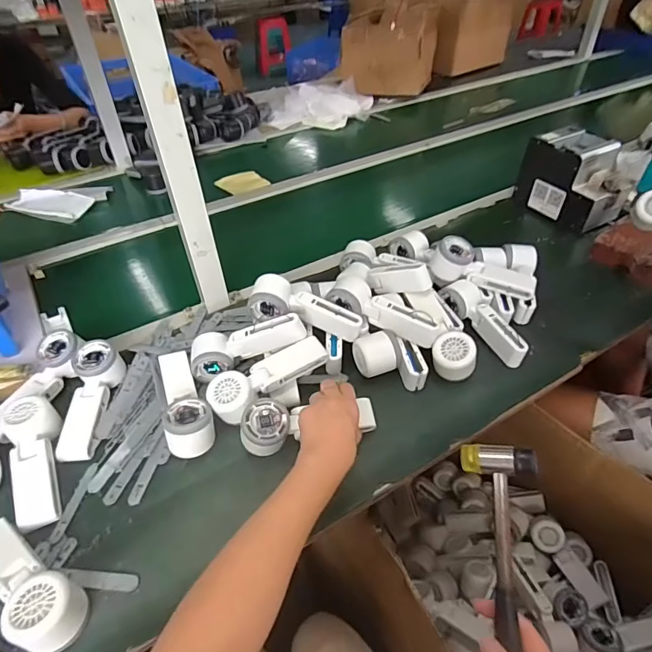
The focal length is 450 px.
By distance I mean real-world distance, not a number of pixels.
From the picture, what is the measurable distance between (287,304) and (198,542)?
323 millimetres

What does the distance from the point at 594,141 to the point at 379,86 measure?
0.88 m

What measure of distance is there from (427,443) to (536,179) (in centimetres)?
67.0

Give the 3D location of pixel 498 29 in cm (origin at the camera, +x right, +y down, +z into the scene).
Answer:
(68.4, -117.3, 177.5)

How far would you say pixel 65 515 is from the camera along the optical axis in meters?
0.51

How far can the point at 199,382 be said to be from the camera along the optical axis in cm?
63.2

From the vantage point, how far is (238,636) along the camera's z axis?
330 mm

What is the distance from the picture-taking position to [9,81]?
1428mm

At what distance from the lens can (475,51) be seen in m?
1.78

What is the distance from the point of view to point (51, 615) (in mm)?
395

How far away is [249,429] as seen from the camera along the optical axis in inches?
20.74

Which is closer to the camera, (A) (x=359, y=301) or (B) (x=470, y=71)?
(A) (x=359, y=301)

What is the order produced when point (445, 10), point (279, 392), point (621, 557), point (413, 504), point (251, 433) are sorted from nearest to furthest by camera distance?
point (251, 433)
point (279, 392)
point (621, 557)
point (413, 504)
point (445, 10)

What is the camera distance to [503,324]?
2.191ft

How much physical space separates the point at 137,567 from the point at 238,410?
196 millimetres

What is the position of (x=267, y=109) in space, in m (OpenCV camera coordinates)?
(-0.187, -0.684, 1.417)

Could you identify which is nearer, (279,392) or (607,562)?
(279,392)

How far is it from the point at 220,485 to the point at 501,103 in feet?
5.14

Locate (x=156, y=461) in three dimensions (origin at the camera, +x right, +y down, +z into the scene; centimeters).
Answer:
(-21.4, 17.1, 55.7)

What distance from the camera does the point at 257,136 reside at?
138.6cm

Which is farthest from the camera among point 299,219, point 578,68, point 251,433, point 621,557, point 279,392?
point 299,219

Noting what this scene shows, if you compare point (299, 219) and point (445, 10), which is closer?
point (445, 10)

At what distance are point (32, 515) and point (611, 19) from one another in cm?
259.9
